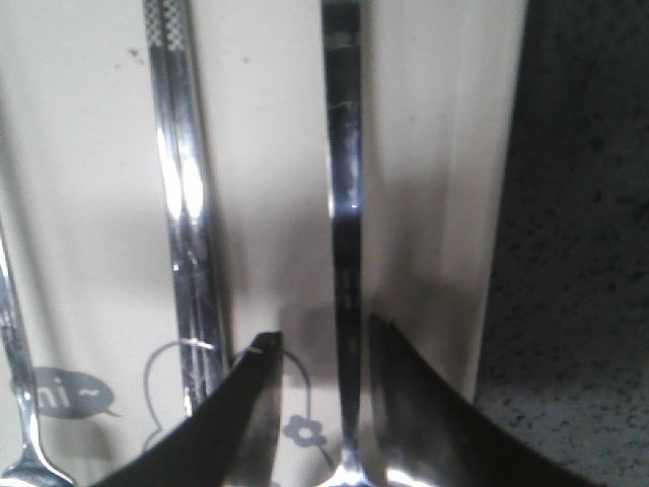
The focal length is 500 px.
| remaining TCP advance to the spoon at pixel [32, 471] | 0.01 meters |
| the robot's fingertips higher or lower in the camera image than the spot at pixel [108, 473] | higher |
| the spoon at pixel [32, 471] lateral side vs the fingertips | left |
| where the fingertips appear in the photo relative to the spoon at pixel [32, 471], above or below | above |
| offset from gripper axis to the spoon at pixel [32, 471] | left by 0.08 meters / down by 0.04 meters |
